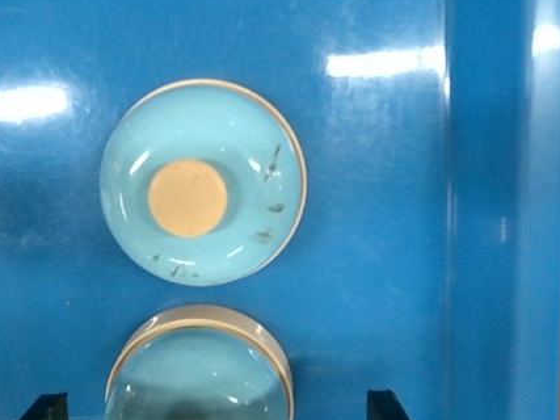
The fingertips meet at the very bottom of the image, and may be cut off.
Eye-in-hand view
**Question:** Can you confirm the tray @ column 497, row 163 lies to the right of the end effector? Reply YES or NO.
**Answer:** YES.

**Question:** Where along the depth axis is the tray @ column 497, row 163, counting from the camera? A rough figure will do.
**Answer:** 15 cm.

